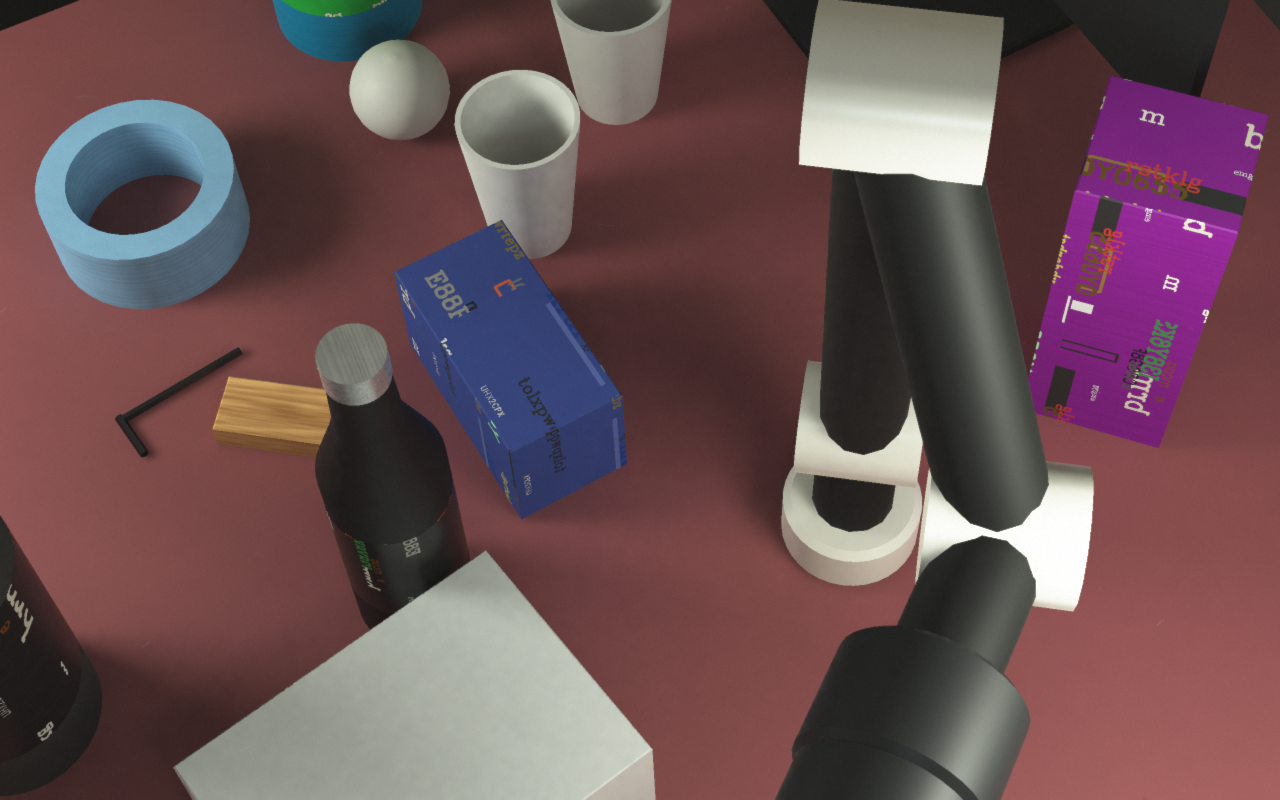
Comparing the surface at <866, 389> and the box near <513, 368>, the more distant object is the box near <513, 368>.
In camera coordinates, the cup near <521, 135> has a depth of 116.8 cm.
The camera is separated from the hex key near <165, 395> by 114.3 cm.
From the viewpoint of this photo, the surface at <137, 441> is 112.8 cm away.
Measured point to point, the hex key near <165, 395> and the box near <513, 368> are 20.7 cm apart.
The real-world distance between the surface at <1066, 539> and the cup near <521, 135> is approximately 50.6 cm.
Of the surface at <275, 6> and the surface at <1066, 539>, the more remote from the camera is the surface at <275, 6>.
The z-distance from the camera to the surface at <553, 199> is 113.7 cm.
